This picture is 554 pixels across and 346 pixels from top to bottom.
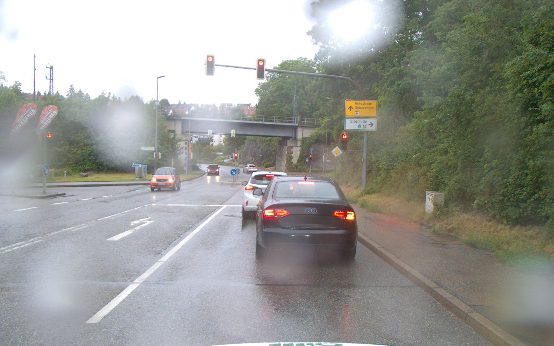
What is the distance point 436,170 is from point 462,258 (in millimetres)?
6776

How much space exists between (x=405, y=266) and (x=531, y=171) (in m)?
3.97

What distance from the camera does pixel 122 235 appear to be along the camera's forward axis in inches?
419

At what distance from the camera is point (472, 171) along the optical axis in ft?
40.3

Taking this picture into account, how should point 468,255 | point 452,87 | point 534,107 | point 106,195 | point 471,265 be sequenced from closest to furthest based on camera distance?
point 471,265, point 468,255, point 534,107, point 452,87, point 106,195

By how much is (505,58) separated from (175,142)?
60.6m

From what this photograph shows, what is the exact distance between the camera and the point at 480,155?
11912 mm

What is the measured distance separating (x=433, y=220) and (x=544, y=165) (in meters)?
4.04

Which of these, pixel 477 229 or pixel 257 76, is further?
pixel 257 76

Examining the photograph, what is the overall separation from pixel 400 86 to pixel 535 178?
13.7m

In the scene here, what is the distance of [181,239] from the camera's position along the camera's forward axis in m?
10.1

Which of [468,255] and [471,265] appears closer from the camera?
[471,265]

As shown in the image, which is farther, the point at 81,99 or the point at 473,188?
the point at 81,99

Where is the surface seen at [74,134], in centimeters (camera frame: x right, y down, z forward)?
(-2736, -454, 6159)

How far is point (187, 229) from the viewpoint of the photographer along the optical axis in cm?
1165

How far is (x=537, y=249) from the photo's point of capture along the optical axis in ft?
24.4

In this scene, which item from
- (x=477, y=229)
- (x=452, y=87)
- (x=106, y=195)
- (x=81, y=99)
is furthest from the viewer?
(x=81, y=99)

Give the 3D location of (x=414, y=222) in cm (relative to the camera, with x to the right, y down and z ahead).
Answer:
(394, 148, 1386)

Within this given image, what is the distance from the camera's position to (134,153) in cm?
6309

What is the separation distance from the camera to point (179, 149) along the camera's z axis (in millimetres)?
69453

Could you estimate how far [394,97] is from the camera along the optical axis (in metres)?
22.8

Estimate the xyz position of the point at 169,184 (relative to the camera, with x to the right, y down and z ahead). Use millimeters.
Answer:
(-7777, 962, 32377)

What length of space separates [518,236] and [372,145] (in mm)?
18061
